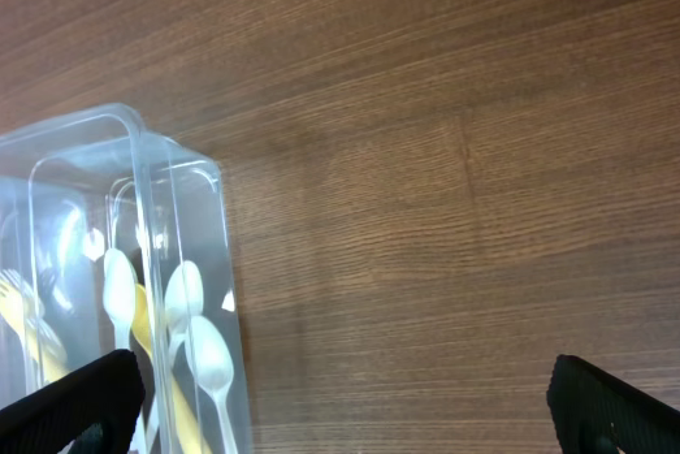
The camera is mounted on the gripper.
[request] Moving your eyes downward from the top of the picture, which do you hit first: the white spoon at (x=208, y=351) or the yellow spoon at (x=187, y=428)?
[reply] The white spoon
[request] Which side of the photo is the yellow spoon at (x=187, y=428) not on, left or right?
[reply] Right
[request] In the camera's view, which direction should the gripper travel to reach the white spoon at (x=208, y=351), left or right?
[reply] Left
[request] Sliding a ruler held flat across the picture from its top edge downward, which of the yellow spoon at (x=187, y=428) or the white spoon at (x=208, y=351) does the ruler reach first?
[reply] The white spoon
